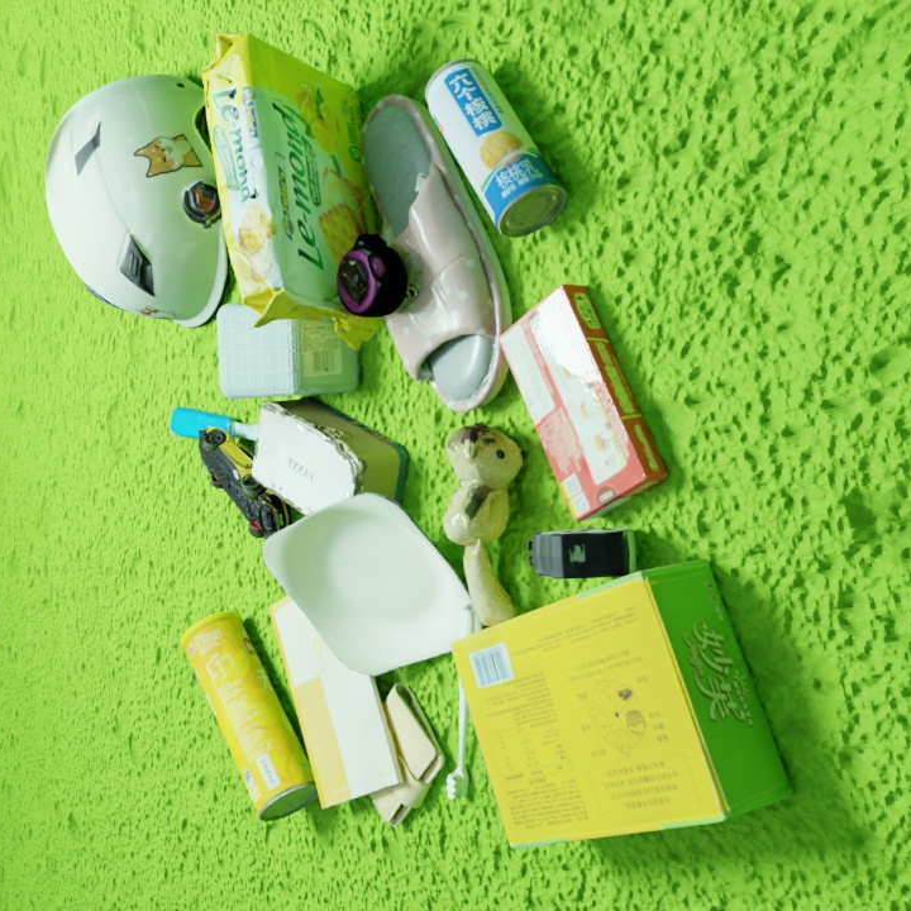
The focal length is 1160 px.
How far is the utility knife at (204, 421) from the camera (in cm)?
125.6
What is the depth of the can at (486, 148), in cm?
84.7
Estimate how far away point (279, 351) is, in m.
1.021
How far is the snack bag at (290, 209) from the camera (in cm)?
96.0
